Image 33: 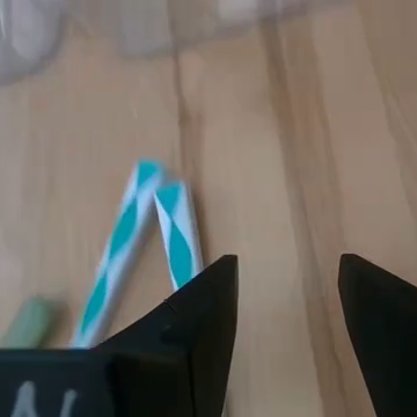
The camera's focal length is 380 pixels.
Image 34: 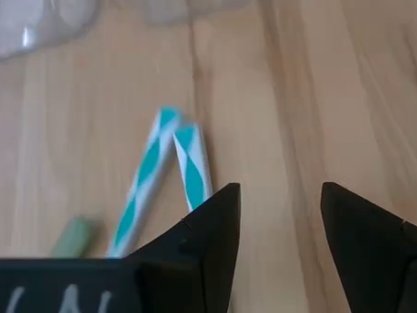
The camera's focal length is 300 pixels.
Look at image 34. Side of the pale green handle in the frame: left.
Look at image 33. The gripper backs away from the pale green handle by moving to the right.
